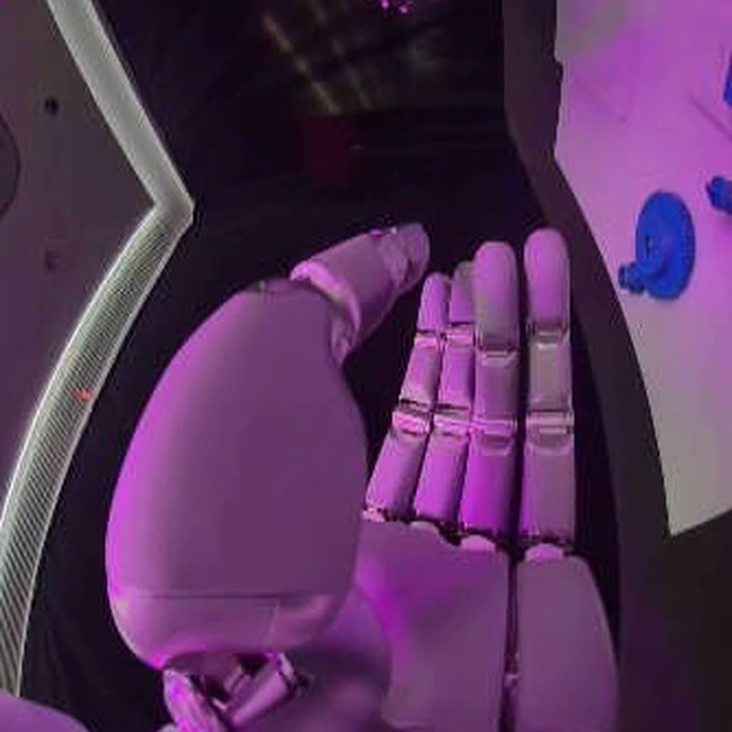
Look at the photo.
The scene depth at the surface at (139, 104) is 922mm.
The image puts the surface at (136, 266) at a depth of 1105mm.
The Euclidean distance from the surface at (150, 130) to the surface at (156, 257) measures 512mm.
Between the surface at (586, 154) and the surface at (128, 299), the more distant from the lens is the surface at (128, 299).
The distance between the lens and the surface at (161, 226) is 1198mm.
